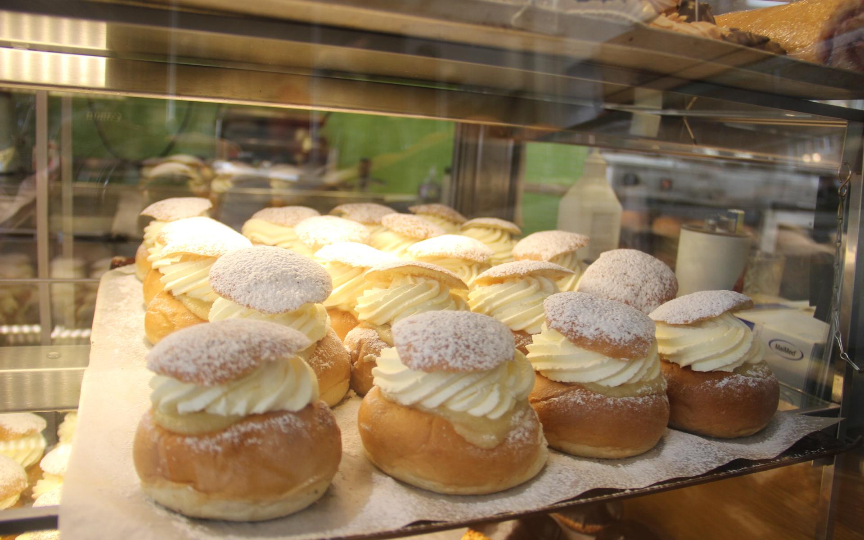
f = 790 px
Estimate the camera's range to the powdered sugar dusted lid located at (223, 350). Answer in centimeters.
35.6 cm

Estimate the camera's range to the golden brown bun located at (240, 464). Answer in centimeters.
35.3 cm

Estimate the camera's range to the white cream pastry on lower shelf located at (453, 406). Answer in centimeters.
40.0 cm

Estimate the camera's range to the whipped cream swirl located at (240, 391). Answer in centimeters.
36.4 cm

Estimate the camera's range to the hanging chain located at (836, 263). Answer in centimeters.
55.6 cm

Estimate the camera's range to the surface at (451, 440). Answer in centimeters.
39.7 cm

